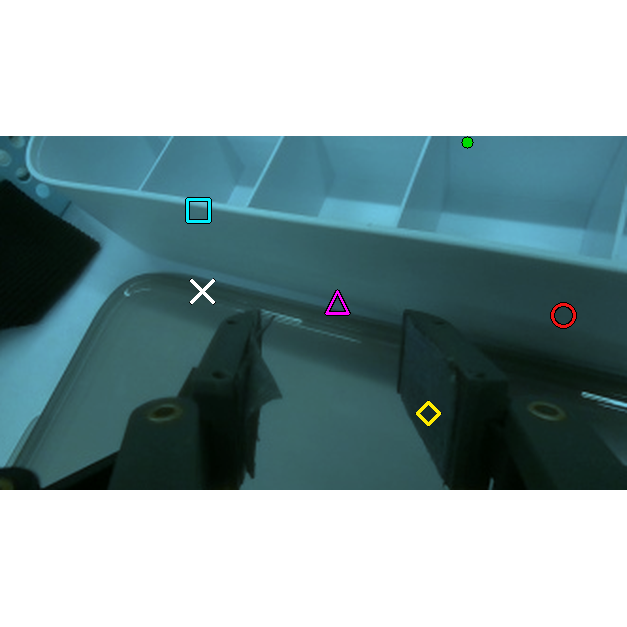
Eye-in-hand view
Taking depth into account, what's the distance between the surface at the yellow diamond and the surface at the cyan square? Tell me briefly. Looks like 10.1 centimeters.
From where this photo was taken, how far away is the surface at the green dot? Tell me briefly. Roughly 16.5 centimeters from the viewpoint.
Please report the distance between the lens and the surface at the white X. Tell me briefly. That's 21.8 centimeters.
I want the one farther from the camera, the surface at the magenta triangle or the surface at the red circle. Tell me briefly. That's the surface at the magenta triangle.
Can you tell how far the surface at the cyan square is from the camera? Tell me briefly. 14.0 centimeters, roughly.
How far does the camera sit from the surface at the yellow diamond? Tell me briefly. 8.7 centimeters from the camera.
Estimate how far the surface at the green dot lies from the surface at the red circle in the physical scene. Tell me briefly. The distance is about 8.3 centimeters.
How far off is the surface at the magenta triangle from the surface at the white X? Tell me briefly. I'd say 7.8 centimeters.
